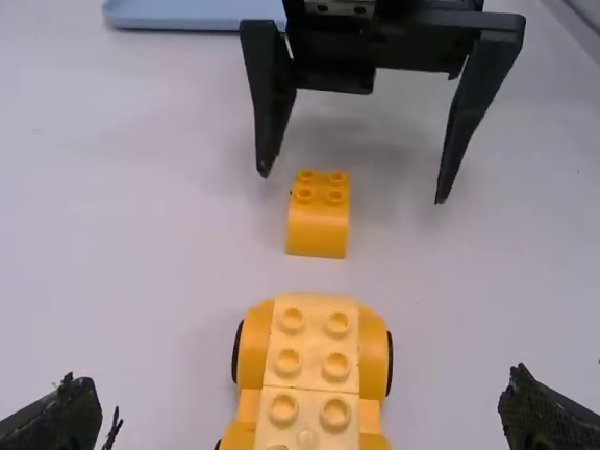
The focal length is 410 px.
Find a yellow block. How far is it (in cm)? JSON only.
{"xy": [318, 223], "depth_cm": 21.1}
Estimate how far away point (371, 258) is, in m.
0.22
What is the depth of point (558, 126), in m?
0.31
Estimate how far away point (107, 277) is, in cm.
20.9
